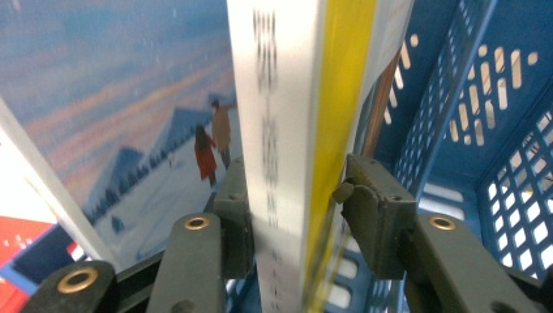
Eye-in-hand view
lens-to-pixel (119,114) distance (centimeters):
13.0
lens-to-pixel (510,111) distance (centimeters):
23.3
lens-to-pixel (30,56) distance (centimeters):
9.5
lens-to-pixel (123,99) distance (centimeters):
13.0
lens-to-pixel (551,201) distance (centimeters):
17.6
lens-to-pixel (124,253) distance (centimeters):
15.5
